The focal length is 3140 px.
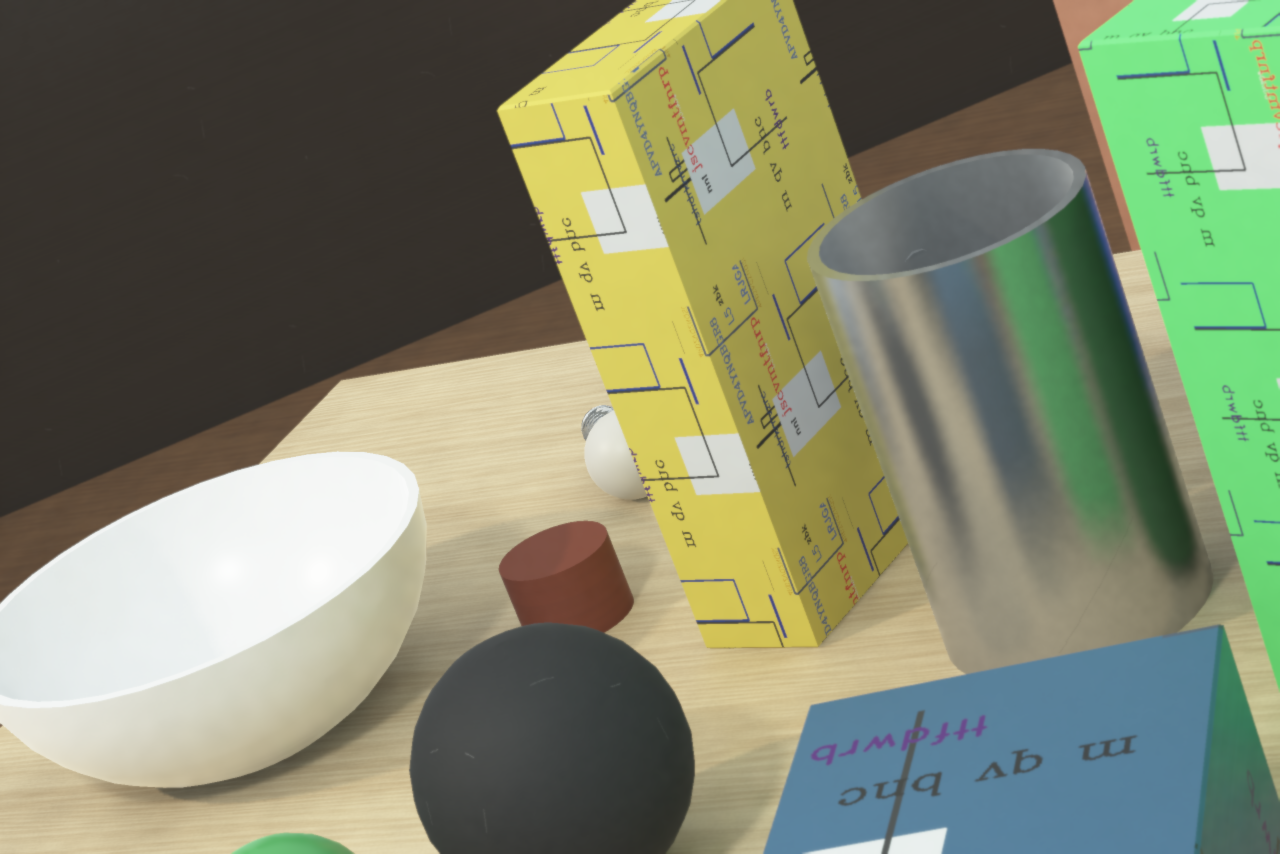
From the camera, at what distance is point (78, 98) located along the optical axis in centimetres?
392.9

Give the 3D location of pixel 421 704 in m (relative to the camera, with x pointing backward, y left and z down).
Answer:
(-0.871, 0.061, 0.077)

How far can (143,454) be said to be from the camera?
4.09 m

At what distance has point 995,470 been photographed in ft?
2.42

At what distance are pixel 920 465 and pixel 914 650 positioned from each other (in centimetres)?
7.1

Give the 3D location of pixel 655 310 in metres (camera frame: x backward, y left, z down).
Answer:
(-0.787, -0.004, -0.029)

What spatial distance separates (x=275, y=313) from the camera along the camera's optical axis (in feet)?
13.36

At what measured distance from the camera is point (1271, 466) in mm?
649

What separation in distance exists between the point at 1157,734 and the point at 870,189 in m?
3.47

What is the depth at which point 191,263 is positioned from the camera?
158.50 inches

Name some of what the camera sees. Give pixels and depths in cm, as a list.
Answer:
- bowl [209,605]: 93.7 cm
- box [715,302]: 78.9 cm

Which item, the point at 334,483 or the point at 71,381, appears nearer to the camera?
the point at 334,483

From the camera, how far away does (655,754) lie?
2.340ft

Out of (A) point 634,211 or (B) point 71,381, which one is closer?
(A) point 634,211

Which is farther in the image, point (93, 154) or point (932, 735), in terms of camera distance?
point (93, 154)

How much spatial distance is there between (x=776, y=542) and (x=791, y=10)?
0.458 ft

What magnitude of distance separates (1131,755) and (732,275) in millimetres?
235

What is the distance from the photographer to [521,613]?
2.868ft
